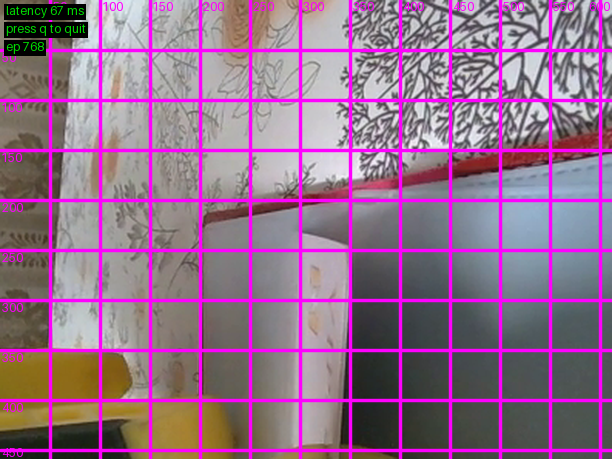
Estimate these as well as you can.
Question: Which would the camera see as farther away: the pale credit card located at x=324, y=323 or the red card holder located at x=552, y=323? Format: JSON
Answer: {"estimate": "pale credit card"}

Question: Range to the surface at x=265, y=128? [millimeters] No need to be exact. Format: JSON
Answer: {"estimate_mm": 164}

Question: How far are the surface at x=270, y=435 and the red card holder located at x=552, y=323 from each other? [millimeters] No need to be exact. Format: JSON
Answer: {"estimate_mm": 83}

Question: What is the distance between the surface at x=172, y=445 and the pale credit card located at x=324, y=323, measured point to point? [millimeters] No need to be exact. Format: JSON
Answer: {"estimate_mm": 39}

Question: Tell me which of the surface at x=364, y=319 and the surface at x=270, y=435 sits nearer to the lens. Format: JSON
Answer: {"estimate": "surface at x=364, y=319"}

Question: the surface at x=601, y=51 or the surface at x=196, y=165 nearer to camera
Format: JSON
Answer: {"estimate": "surface at x=601, y=51"}

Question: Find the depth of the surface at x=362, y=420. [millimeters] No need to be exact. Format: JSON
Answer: {"estimate_mm": 111}

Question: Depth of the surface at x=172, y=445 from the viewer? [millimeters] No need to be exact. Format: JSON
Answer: {"estimate_mm": 118}

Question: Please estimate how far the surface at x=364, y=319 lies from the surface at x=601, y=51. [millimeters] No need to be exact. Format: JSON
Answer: {"estimate_mm": 60}

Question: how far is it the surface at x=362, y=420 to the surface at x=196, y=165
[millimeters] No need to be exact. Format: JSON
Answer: {"estimate_mm": 125}

